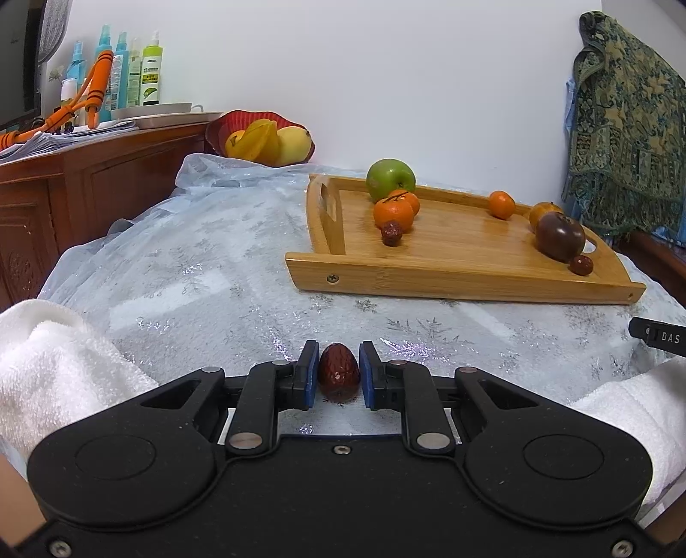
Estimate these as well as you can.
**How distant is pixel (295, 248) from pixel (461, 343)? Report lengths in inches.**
6.2

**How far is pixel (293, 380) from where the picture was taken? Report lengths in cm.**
10.3

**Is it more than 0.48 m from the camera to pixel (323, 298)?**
no

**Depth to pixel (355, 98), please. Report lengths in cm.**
67.3

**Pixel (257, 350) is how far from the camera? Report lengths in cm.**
17.2

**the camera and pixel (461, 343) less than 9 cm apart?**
no

